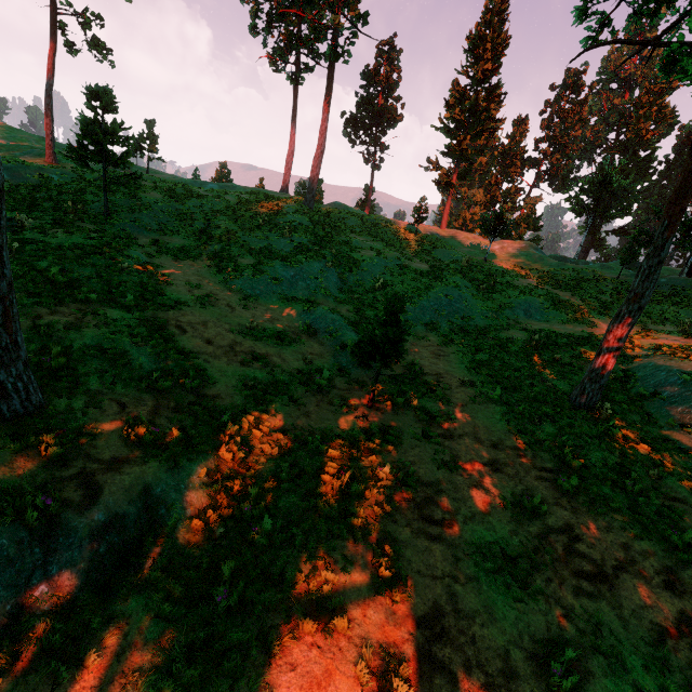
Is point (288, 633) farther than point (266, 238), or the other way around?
point (266, 238)

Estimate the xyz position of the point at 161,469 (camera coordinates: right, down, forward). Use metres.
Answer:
(-3.44, 2.31, 6.46)

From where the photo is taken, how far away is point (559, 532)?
7652 mm

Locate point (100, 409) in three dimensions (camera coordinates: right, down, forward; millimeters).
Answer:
(-5110, 1314, 7188)

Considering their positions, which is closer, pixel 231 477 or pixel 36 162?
pixel 231 477

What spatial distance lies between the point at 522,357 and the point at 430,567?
11.4 m

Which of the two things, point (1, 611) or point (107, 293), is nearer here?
point (1, 611)

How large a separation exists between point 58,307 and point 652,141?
2868 inches

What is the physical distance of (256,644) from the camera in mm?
4676

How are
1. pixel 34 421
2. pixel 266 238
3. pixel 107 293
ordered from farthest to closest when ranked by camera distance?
pixel 266 238 > pixel 107 293 > pixel 34 421

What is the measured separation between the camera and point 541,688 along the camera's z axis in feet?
16.3

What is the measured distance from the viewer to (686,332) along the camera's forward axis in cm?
1969

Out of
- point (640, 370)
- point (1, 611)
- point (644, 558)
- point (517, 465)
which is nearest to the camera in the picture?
point (1, 611)

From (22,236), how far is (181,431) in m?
11.6

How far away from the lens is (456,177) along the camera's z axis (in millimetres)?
43094

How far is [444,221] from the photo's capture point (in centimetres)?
4356

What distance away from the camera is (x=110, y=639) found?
4.45 metres

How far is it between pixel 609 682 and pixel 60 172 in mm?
37418

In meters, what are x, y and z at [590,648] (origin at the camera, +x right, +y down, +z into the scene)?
(3.97, 4.90, 5.61)

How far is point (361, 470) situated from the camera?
8109mm

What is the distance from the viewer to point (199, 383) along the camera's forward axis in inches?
364

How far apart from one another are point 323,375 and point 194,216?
18.7 meters

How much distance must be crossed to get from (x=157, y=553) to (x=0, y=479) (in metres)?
2.54
